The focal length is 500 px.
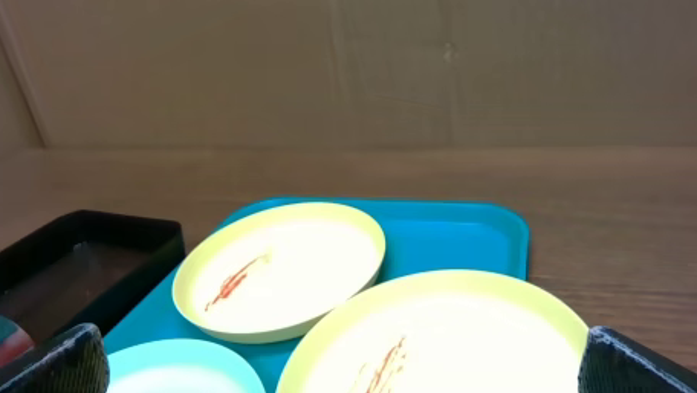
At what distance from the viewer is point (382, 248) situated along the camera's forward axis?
16.32 inches

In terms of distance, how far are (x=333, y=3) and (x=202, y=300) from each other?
39.6cm

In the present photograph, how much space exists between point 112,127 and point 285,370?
0.722 m

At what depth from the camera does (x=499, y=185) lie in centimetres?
52.3

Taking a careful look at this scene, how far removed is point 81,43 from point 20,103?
25.2cm

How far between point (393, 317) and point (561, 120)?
352 mm

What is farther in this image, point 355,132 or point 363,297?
point 355,132

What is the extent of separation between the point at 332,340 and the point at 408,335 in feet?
0.168

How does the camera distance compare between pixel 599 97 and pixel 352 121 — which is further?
pixel 352 121

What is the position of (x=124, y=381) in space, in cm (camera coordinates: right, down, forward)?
(-15.5, 12.7, 34.5)

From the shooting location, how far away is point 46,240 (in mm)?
528

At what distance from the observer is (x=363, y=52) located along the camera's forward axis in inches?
24.67

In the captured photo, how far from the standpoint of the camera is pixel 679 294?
344mm

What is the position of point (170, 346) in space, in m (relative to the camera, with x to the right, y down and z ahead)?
(-0.125, 0.105, 0.350)

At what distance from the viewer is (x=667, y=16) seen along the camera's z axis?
0.484 meters

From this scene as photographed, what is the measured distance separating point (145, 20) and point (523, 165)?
586mm

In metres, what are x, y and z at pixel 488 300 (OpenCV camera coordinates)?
(0.094, 0.069, 0.337)

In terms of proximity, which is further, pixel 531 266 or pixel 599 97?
pixel 599 97

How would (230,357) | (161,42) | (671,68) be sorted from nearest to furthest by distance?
1. (230,357)
2. (671,68)
3. (161,42)

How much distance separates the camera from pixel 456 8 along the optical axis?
558 mm

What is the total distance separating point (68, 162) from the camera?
85.8cm

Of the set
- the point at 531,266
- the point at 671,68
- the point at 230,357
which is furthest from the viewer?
the point at 671,68

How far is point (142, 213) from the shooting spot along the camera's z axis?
2.027 ft
